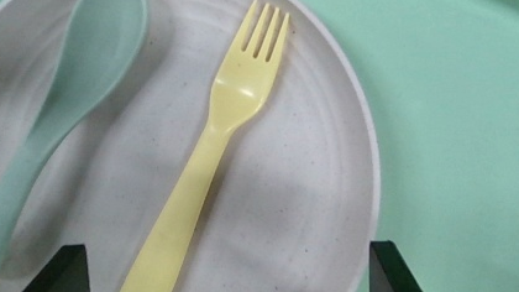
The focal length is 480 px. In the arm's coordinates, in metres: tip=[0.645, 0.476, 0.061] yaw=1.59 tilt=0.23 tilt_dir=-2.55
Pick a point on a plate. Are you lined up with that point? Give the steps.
Plate: at (276, 262)
Going straight down, the gripper lands at: (251, 219)
Error right in the image ≈ 0.011 m
Error up in the image ≈ -0.019 m
Image right, in the arm's axes = (cos(yaw), sin(yaw)) = (cos(1.59), sin(1.59)) = (-0.019, 1.000)
Image up, in the arm's axes = (-sin(yaw), cos(yaw)) = (-1.000, -0.019)
Move = error right · image right + error up · image up = 0.011 · (-0.019, 1.000) + (-0.019) · (-1.000, -0.019) = (0.019, 0.011) m
New position = tip + move = (0.645, 0.476) + (0.019, 0.011) = (0.664, 0.487) m
Length of the move = √(0.019² + 0.011²) = 0.022 m
Lined up (within 0.02 m)? 0.022 ≥ 0.02, so no
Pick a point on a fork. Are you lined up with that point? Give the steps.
Fork: at (248, 69)
Going straight down, the gripper lands at: (251, 219)
Error right in the image ≈ 0.000 m
Error up in the image ≈ 0.067 m
Image right, in the arm's axes = (cos(yaw), sin(yaw)) = (cos(1.59), sin(1.59)) = (-0.019, 1.000)
Image up, in the arm's axes = (-sin(yaw), cos(yaw)) = (-1.000, -0.019)
Move = error right · image right + error up · image up = 0.000 · (-0.019, 1.000) + 0.067 · (-1.000, -0.019) = (-0.067, -0.001) m
New position = tip + move = (0.645, 0.476) + (-0.067, -0.001) = (0.578, 0.475) m
Length of the move = √((-0.067)² + (-0.001)²) = 0.067 m
Lined up (within 0.02 m)? 0.067 ≥ 0.02, so no
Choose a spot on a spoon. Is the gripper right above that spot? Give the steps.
Spoon: at (108, 24)
Going straight down, the gripper lands at: (251, 219)
Error right in the image ≈ -0.062 m
Error up in the image ≈ 0.088 m
Image right, in the arm's axes = (cos(yaw), sin(yaw)) = (cos(1.59), sin(1.59)) = (-0.019, 1.000)
Image up, in the arm's axes = (-sin(yaw), cos(yaw)) = (-1.000, -0.019)
Move = error right · image right + error up · image up = -0.062 · (-0.019, 1.000) + 0.088 · (-1.000, -0.019) = (-0.087, -0.064) m
New position = tip + move = (0.645, 0.476) + (-0.087, -0.064) = (0.558, 0.412) m
Length of the move = √((-0.087)² + (-0.064)²) = 0.108 m
Lined up (within 0.02 m)? 0.108 ≥ 0.02, so no
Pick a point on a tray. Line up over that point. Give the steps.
Tray: at (512, 104)
Going straight down, the gripper lands at: (251, 219)
Error right in the image ≈ 0.117 m
Error up in the image ≈ 0.050 m
Image right, in the arm's axes = (cos(yaw), sin(yaw)) = (cos(1.59), sin(1.59)) = (-0.019, 1.000)
Image up, in the arm's axes = (-sin(yaw), cos(yaw)) = (-1.000, -0.019)
Move = error right · image right + error up · image up = 0.117 · (-0.019, 1.000) + 0.050 · (-1.000, -0.019) = (-0.052, 0.116) m
New position = tip + move = (0.645, 0.476) + (-0.052, 0.116) = (0.593, 0.592) m
Length of the move = √((-0.052)² + 0.116²) = 0.127 m
Lined up before the move (within 0.02 m)? 0.127 ≥ 0.02, so no
